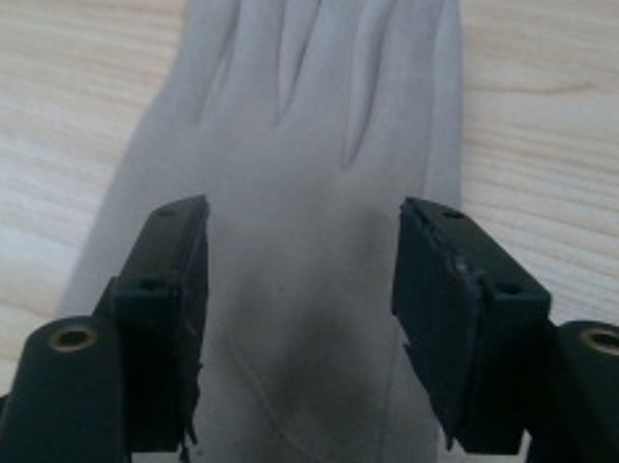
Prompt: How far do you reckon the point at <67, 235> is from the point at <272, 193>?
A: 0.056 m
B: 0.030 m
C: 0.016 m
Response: A

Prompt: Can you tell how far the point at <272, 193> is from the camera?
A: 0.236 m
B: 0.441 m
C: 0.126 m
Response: C

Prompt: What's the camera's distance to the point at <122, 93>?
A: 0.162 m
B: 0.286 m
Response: A

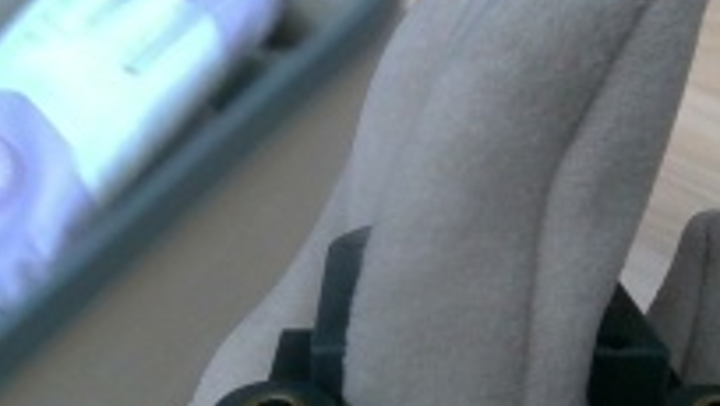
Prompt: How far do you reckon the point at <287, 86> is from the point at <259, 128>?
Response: 0.014 m

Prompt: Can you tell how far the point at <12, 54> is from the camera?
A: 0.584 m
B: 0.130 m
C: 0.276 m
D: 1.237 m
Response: C

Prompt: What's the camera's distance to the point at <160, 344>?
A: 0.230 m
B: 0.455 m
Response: A

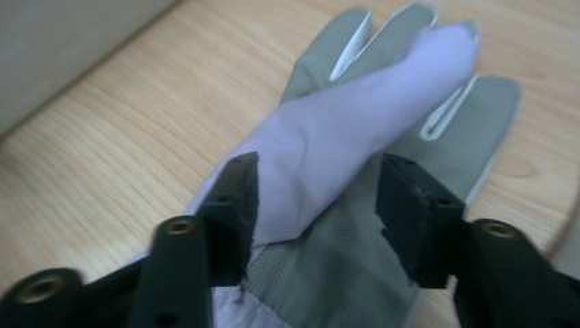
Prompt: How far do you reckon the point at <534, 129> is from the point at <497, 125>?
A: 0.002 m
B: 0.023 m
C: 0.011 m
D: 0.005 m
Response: B

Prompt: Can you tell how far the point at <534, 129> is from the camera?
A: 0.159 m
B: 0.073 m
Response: A

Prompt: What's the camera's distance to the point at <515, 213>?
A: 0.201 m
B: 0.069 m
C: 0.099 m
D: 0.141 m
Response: D

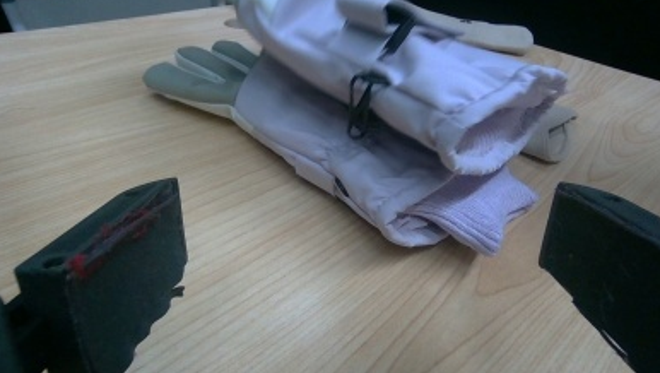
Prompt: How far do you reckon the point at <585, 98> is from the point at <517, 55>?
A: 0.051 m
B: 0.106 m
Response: B

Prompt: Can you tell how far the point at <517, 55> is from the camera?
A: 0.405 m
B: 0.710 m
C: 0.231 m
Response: A

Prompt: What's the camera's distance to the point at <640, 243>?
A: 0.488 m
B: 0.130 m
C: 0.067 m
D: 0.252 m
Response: C

